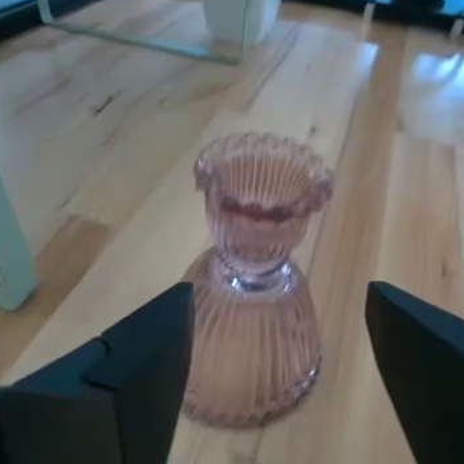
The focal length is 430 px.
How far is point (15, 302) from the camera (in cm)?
18.2
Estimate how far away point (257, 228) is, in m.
0.115
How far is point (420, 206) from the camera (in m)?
0.267
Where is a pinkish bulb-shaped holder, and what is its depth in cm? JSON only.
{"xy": [263, 176], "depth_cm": 13.3}
